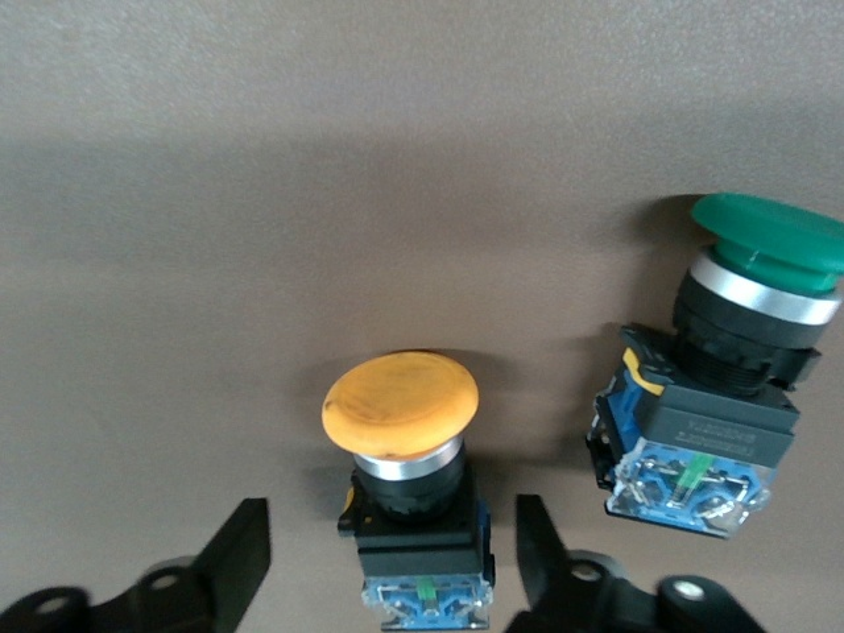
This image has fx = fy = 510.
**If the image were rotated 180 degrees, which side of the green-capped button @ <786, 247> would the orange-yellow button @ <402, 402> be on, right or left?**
Right.

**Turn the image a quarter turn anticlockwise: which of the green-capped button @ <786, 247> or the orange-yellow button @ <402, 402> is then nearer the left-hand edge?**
The green-capped button.

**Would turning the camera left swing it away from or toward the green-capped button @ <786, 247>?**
Away from.

